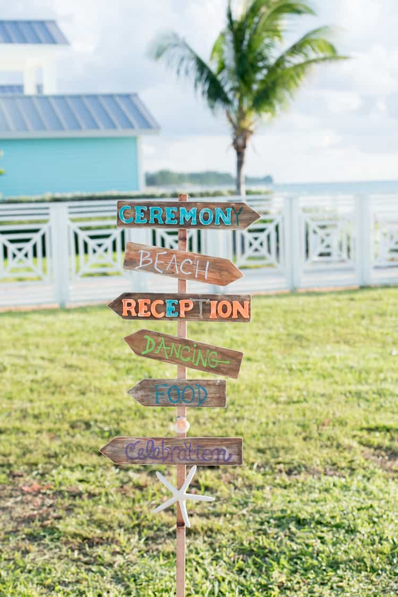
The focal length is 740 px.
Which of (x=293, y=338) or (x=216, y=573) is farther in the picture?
(x=293, y=338)

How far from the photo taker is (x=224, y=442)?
9.93 ft

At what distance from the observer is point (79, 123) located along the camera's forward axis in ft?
61.8

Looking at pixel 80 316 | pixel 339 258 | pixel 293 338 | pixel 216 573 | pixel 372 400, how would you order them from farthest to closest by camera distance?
pixel 339 258, pixel 80 316, pixel 293 338, pixel 372 400, pixel 216 573

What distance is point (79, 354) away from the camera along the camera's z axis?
25.6ft

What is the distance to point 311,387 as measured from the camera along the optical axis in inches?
253

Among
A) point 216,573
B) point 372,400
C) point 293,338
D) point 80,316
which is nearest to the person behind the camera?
point 216,573

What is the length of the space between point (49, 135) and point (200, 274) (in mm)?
16218

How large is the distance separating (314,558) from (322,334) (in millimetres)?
4871

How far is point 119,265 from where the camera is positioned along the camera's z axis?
1106cm

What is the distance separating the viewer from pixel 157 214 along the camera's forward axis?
2.98 meters

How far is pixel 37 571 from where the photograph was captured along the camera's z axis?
376 centimetres

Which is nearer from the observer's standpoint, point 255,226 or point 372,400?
point 372,400

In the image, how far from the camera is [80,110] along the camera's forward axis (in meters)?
19.7

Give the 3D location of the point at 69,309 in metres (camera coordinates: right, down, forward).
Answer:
(-1.85, 0.16, 10.51)

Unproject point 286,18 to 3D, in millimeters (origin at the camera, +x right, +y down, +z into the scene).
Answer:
(2014, -6453, 17000)

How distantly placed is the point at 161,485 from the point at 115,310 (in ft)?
6.73

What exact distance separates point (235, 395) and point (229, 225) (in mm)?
3507

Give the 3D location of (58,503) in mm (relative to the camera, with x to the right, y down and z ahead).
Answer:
(-854, 1244, 4484)

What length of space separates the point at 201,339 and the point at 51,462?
339cm

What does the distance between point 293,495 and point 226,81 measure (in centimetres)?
1418

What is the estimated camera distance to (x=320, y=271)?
14.0 metres

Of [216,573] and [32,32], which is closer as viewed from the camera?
[216,573]
